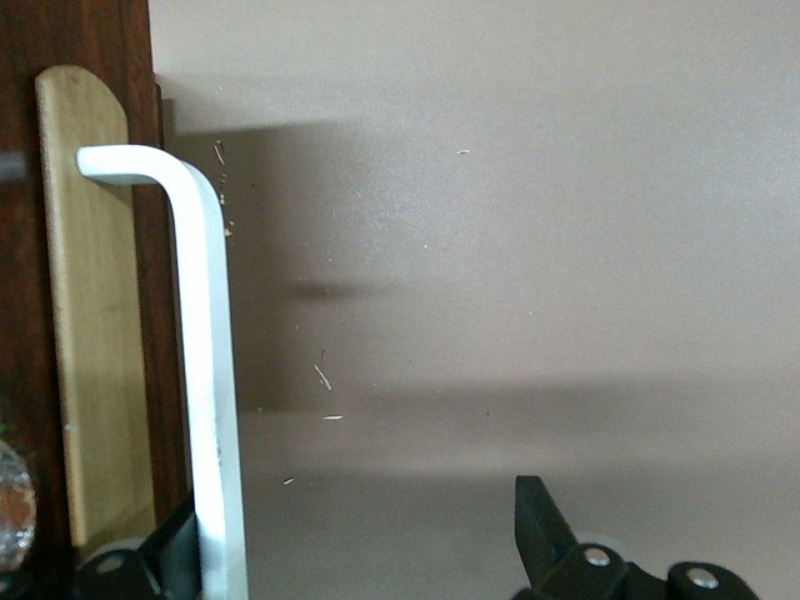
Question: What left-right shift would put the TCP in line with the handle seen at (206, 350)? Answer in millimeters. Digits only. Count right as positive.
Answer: -39

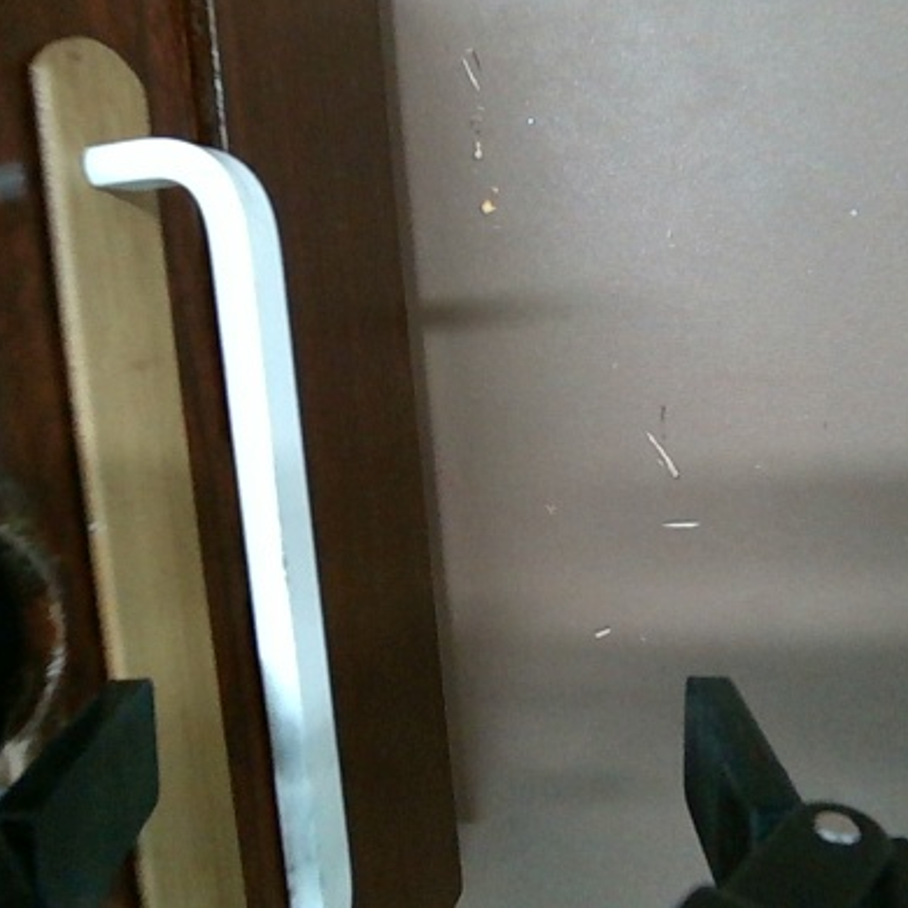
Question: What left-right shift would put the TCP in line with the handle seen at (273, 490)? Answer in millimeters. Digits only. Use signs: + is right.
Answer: -27

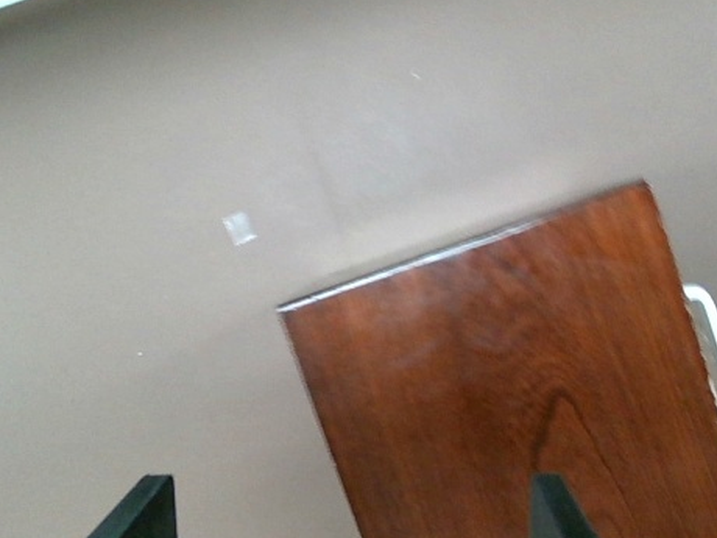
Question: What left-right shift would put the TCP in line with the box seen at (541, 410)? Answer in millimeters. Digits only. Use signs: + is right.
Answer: 109

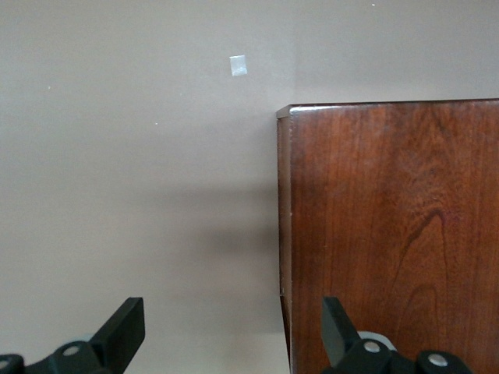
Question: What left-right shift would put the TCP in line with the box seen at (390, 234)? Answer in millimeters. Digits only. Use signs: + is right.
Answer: 159

